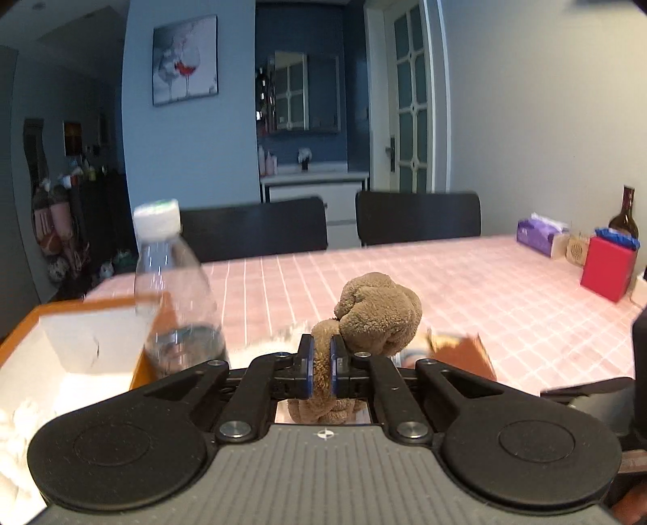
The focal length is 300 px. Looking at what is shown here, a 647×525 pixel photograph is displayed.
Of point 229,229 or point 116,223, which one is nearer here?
point 229,229

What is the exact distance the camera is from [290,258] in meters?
0.695

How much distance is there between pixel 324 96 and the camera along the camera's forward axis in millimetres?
2254

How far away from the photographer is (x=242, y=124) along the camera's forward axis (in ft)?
5.536

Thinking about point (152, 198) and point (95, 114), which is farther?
point (95, 114)

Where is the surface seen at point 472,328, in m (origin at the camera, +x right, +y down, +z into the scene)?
(0.217, 0.091, 0.416)

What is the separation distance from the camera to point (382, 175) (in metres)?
2.041

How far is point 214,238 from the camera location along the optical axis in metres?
0.709

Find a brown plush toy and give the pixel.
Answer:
(378,313)

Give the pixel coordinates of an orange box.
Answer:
(24, 327)

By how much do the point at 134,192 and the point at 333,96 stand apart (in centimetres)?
175.5

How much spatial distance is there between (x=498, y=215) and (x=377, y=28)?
1.669m

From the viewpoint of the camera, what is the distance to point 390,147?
1.953m

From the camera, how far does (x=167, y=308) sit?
0.559 feet

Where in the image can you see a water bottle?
[174, 291]

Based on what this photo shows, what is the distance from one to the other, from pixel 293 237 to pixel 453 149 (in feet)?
2.936

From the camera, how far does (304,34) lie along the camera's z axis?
6.469ft

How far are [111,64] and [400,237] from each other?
3944mm

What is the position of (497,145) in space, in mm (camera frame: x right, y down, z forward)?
(619, -458, 924)
